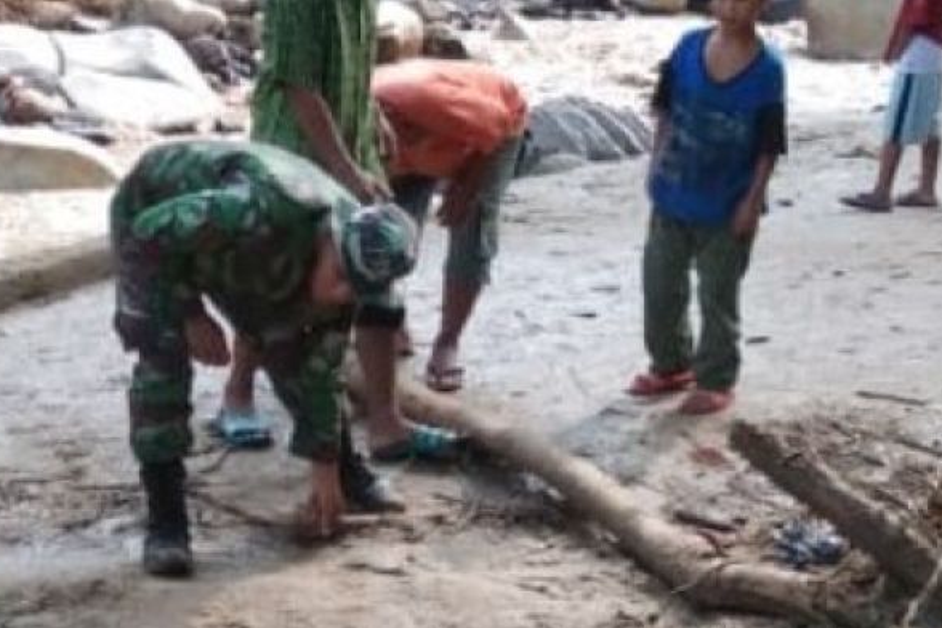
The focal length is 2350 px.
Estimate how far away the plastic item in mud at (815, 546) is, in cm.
538.3
